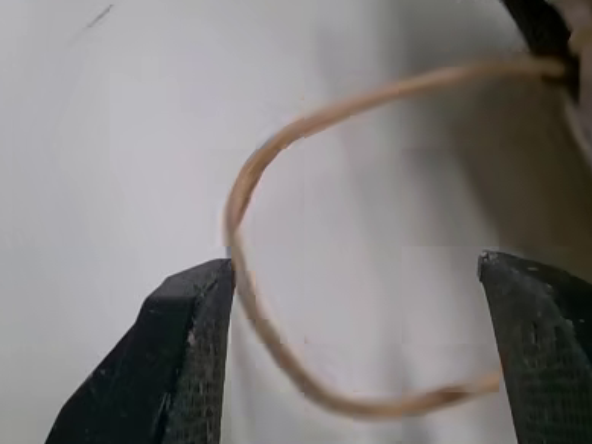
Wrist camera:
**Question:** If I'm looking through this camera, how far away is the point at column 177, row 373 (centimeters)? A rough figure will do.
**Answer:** Roughly 7 cm.

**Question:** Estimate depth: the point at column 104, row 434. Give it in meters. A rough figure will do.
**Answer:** Approximately 0.06 m.

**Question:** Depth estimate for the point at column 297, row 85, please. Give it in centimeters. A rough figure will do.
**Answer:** I'd estimate 18 cm.

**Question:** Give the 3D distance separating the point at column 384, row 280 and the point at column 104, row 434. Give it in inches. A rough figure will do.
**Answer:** Roughly 4 in.

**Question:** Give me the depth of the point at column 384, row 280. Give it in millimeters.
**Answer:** 161 mm from the camera.

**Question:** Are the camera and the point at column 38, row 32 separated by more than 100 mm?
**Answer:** yes

